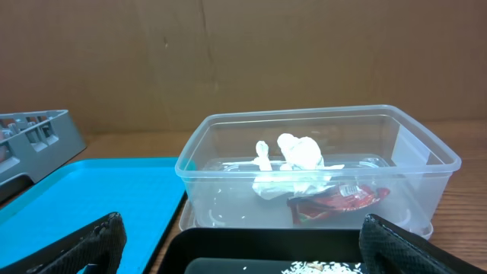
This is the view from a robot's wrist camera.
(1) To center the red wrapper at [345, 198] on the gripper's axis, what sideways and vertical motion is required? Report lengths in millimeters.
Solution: right by 117; down by 109
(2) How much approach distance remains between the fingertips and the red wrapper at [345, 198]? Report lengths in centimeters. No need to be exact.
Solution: 15
